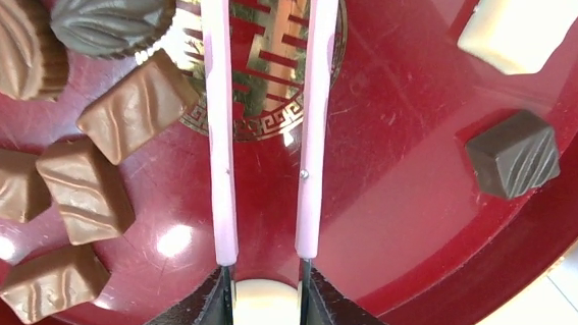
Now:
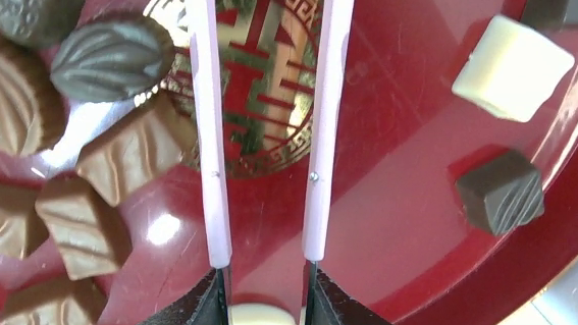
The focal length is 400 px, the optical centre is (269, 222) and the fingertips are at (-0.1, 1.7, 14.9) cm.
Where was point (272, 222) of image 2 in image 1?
[276, 190]
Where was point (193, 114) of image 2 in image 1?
[195, 76]
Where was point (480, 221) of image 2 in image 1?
[493, 184]
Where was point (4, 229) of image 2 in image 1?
[5, 190]
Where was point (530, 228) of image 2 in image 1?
[545, 193]
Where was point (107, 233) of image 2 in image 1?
[109, 195]
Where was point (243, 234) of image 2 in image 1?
[247, 203]
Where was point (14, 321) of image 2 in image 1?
[15, 292]
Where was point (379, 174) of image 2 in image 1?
[384, 140]
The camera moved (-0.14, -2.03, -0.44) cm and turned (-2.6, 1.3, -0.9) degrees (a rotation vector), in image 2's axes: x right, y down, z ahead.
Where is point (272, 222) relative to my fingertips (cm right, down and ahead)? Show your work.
Same point in image 1: (276, 190)
Lens distortion: small
Corrected for the turn = (276, 190) rotated by (2.6, -1.3, 0.9) degrees = (268, 172)
Parallax in y = 172 − 222 = -50 px
Pixels from centre = 172 − 222 = -50 px
Depth = (focal length × move down − pixels from centre × move ahead) / parallax = (400 × (-2.03) − (-50) × (-0.44)) / (-50) = (-812 − 22) / (-50) = -834 / (-50) = 16.7 cm
Right of the camera = (x − centre x) × depth / focal length = (272 − 269) × 16.7 / 400 = 0.1 cm
Down from the camera = (y − centre y) × depth / focal length = (222 − 222) × 16.7 / 400 = 0.0 cm
From the fingertips = (right, down, depth) − fingertips = (0.1, 0.0, 16.7) − (-0.1, 1.7, 14.9) = (0.2, -1.7, 1.8) cm
Between the fingers? no
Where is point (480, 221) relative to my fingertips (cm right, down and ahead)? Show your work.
Same point in image 1: (493, 184)
Lens distortion: small
Corrected for the turn = (493, 184) rotated by (2.6, -1.3, 0.9) degrees = (483, 170)
Parallax in y = 170 − 221 = -51 px
Pixels from centre = 170 − 222 = -52 px
Depth = (focal length × move down − pixels from centre × move ahead) / parallax = (400 × (-2.03) − (-52) × (-0.44)) / (-51) = (-812 − 22.88) / (-51) = -834.88 / (-51) = 16.4 cm
Right of the camera = (x − centre x) × depth / focal length = (480 − 269) × 16.4 / 400 = 8.7 cm
Down from the camera = (y − centre y) × depth / focal length = (221 − 222) × 16.4 / 400 = 0.0 cm
From the fingertips = (right, down, depth) − fingertips = (8.7, 0.0, 16.4) − (-0.1, 1.7, 14.9) = (8.8, -1.7, 1.5) cm
Between the fingers? no
